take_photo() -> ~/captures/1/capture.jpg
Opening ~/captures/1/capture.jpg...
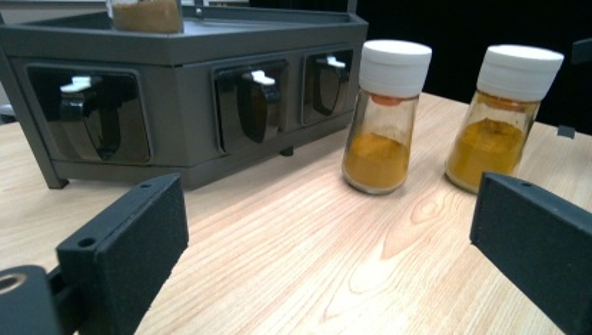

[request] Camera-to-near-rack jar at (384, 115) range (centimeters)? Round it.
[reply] approx. 27 cm
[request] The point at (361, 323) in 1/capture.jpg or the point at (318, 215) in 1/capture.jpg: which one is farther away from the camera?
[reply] the point at (318, 215) in 1/capture.jpg
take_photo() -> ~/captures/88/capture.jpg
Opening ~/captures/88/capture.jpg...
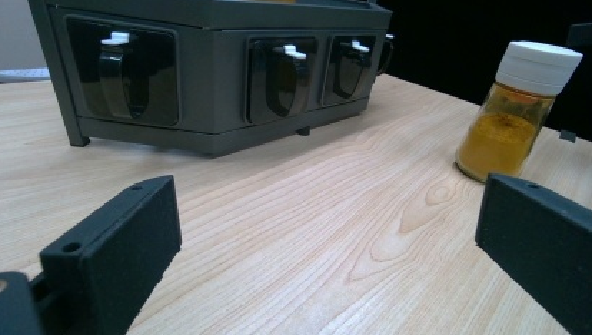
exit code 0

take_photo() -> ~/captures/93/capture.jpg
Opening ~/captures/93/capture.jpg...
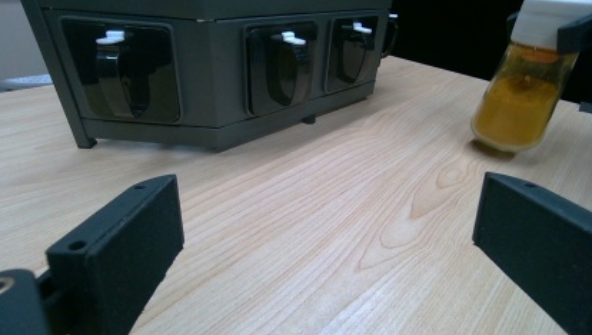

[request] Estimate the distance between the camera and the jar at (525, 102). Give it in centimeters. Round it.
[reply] approx. 28 cm
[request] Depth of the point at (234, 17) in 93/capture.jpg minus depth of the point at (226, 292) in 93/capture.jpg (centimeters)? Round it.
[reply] approx. 7 cm
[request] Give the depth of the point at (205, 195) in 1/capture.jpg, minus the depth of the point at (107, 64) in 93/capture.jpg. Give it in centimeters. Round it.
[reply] 7 cm
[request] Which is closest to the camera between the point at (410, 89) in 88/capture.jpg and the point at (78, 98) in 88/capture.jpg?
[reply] the point at (78, 98) in 88/capture.jpg
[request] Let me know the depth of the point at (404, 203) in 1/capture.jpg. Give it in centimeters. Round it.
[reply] approx. 30 cm
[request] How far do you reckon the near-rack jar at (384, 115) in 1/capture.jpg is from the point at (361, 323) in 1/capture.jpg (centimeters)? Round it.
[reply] approx. 16 cm
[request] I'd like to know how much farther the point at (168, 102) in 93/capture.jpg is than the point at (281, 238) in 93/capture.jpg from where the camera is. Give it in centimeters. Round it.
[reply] approx. 5 cm
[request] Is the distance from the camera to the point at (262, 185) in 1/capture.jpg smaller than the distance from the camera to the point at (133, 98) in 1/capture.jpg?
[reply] no
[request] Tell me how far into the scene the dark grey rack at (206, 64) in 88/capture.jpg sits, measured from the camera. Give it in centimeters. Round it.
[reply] approx. 25 cm
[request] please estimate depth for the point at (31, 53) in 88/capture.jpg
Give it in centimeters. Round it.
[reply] approx. 120 cm
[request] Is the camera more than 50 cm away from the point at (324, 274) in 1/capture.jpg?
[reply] no
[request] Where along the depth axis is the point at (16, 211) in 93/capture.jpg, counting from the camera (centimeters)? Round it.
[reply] approx. 22 cm
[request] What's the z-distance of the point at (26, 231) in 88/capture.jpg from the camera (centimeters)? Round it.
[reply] approx. 20 cm
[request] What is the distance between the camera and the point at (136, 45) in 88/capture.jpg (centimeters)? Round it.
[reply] approx. 24 cm
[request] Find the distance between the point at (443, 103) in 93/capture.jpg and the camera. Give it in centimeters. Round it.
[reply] approx. 46 cm
